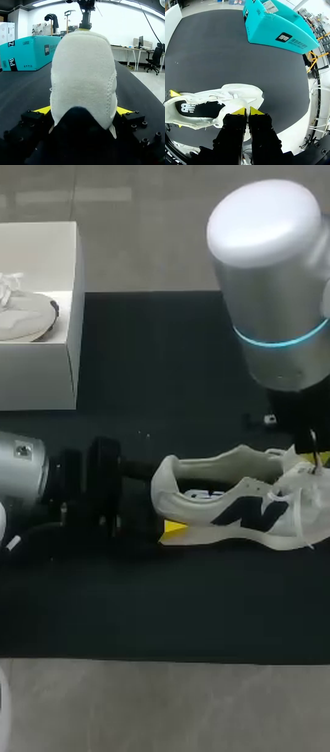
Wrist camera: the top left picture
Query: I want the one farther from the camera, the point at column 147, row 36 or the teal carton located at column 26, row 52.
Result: point at column 147, row 36
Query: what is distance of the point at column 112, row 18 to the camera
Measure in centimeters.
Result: 235.9
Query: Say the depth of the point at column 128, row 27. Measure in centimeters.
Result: 244.6
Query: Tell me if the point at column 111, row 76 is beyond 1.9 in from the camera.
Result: yes
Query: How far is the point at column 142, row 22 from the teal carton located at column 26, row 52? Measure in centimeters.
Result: 392.8
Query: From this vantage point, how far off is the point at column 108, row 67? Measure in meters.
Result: 0.062
